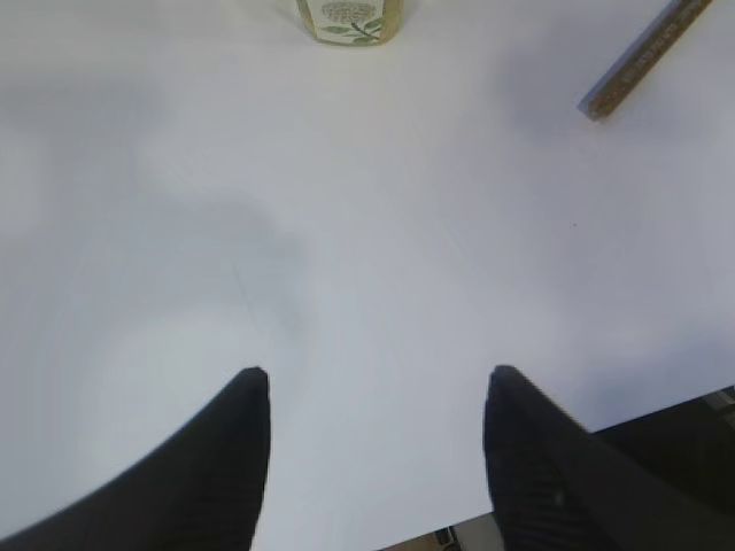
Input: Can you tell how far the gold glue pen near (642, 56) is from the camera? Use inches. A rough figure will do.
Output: 13 inches
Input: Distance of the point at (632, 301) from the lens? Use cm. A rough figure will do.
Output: 34 centimetres
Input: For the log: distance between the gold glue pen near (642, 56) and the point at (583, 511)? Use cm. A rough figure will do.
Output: 33 centimetres
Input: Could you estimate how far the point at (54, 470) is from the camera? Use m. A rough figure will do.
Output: 0.34 metres
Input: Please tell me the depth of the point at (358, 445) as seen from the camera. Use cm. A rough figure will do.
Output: 34 centimetres
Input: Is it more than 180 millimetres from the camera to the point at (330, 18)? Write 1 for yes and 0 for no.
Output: 1
